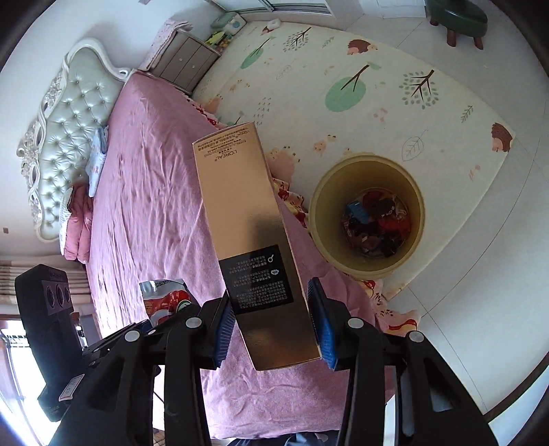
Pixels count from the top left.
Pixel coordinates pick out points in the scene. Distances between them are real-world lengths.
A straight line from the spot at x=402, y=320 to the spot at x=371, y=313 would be 15.9cm long.
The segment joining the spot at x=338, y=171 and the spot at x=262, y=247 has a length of 45.4cm.
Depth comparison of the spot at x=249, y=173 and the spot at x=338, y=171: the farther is the spot at x=338, y=171.
